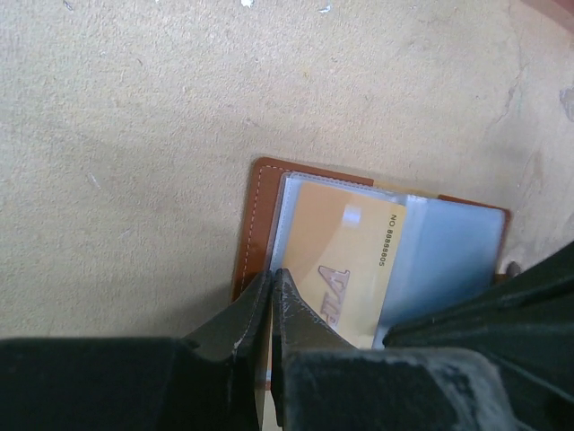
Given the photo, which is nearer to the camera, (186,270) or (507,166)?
(186,270)

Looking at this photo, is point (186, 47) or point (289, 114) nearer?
point (186, 47)

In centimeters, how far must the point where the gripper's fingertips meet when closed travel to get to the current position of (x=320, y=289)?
2.5

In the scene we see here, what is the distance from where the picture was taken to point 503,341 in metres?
0.134

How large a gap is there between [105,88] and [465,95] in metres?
0.191

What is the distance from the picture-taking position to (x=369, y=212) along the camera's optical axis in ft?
0.533

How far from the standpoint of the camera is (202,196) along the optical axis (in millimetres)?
136

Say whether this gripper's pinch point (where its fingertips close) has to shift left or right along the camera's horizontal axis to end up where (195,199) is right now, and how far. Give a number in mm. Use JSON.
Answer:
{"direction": "left", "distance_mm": 29}

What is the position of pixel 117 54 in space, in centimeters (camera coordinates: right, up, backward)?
(-5.8, 5.4, -11.4)

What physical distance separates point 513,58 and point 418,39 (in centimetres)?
9.1

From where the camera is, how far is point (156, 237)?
130mm

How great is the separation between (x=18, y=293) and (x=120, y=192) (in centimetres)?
4.5

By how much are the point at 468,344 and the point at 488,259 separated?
75 mm

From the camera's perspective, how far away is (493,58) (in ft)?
0.703

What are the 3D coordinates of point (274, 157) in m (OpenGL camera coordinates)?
(-0.007, 0.026, -0.149)

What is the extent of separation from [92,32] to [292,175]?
8.6 centimetres

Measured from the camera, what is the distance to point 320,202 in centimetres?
15.5

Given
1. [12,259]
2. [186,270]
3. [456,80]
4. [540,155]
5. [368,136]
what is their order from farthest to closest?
[540,155]
[456,80]
[368,136]
[186,270]
[12,259]

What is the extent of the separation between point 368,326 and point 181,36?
0.148 m

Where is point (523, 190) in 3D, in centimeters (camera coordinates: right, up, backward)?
(17.1, 2.0, -25.4)

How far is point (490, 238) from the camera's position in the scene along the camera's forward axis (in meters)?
0.197

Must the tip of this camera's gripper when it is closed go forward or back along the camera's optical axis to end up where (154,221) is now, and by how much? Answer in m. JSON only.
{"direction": "back", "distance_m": 0.020}

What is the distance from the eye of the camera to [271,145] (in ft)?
0.483

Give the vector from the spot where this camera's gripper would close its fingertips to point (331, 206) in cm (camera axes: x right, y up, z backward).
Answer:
(2.6, 3.0, -0.8)

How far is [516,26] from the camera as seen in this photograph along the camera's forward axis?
0.221m

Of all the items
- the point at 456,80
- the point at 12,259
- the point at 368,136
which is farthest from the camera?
the point at 456,80
